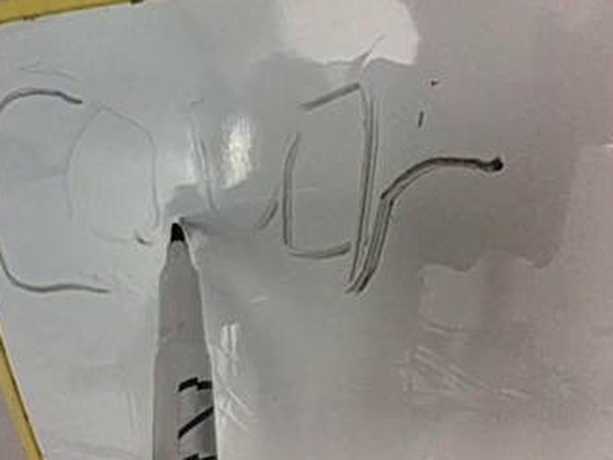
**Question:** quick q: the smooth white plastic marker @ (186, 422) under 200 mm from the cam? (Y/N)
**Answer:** Y

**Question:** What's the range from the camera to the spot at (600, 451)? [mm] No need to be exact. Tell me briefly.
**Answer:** Around 143 mm.

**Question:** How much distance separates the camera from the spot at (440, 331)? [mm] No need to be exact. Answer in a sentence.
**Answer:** The camera is 137 mm from the spot at (440, 331).

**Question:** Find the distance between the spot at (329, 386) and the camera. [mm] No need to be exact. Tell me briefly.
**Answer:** Somewhere near 149 mm.

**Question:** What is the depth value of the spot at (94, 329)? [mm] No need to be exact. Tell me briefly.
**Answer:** Roughly 157 mm from the viewpoint.

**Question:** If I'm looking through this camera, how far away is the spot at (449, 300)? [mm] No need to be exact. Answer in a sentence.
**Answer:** The depth is 134 mm.

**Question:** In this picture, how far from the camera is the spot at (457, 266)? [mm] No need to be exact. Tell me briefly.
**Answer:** Depth: 130 mm.

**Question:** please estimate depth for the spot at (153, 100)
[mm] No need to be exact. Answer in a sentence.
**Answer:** The depth is 129 mm.

